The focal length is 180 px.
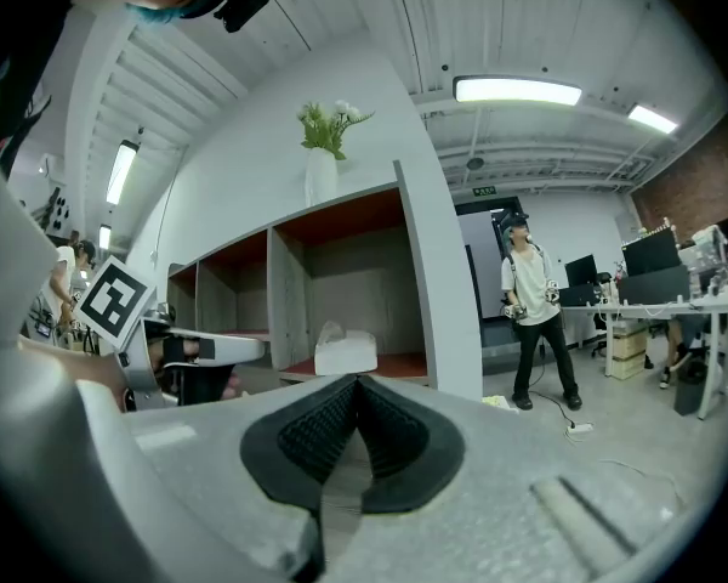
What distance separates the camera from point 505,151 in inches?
63.28

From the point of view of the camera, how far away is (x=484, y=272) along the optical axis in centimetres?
311.0

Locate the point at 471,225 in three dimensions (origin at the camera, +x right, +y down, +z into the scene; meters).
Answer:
(2.114, -1.291, 3.192)

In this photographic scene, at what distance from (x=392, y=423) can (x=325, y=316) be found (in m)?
0.35

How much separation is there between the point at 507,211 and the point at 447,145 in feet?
6.32

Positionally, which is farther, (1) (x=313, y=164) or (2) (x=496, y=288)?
(2) (x=496, y=288)

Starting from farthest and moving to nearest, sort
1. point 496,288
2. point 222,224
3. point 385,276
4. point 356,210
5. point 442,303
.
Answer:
point 496,288, point 222,224, point 385,276, point 442,303, point 356,210

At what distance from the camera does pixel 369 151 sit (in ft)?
1.34

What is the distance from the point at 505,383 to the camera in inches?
69.47

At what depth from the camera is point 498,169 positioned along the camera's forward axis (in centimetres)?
204.2

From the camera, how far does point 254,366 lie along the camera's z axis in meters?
0.47

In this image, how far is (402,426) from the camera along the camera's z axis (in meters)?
0.07

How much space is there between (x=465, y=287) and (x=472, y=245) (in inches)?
139.70

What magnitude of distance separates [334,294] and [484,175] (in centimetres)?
317.3

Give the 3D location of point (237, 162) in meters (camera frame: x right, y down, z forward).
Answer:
(-0.569, -0.578, 0.617)

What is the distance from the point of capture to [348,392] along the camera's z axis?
9.5 cm

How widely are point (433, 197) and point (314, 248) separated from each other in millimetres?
295

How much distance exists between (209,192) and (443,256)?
42.00 inches

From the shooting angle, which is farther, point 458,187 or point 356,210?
point 458,187

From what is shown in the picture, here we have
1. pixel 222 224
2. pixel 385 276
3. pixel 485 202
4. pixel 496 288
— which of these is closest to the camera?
pixel 385 276

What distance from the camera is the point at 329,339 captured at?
0.27 m

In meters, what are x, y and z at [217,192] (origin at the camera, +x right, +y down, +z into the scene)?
(-0.667, -0.449, 0.639)

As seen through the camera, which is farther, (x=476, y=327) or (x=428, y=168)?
(x=428, y=168)
